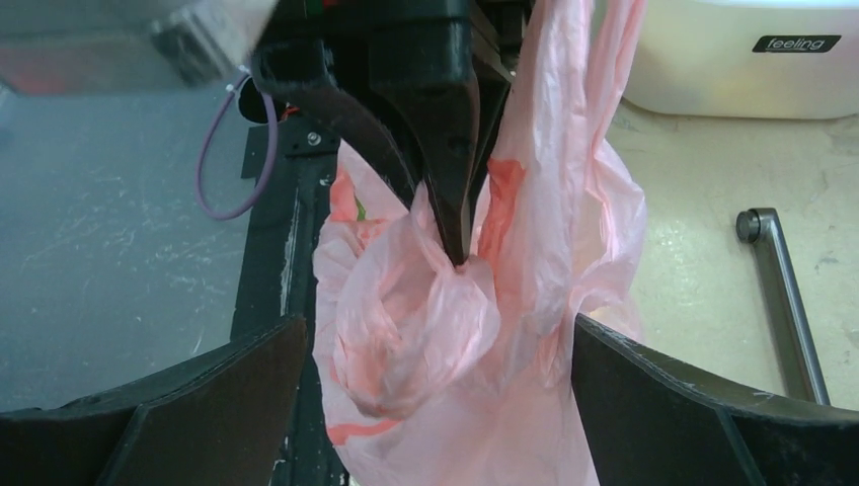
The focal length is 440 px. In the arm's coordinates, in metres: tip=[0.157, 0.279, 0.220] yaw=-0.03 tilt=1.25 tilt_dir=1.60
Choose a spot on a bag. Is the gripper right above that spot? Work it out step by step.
Bag: at (443, 349)
Going straight down, the gripper lands at: (482, 395)
Gap right in the image: about 0.008 m (as if seen from straight overhead; perspective puts the point's pixel left of the landing spot)
Gap up in the image: about -0.015 m (as if seen from straight overhead; perspective puts the point's pixel above the landing spot)
Image right, in the arm's axes = (cos(yaw), sin(yaw)) = (cos(-0.03), sin(-0.03)) = (1.000, -0.030)
Image up, in the arm's axes = (-sin(yaw), cos(yaw)) = (0.030, 1.000)
Move = gap right * image right + gap up * image up = 0.008 * (1.000, -0.030) + (-0.015) * (0.030, 1.000) = (0.008, -0.015) m
Target = tip + move = (0.157, 0.279) + (0.008, -0.015) = (0.165, 0.264) m
Distance to move = sqrt(0.008^2 + (-0.015)^2) = 0.017 m
Lined up (within 0.02 m)? 0.017 < 0.02, so yes
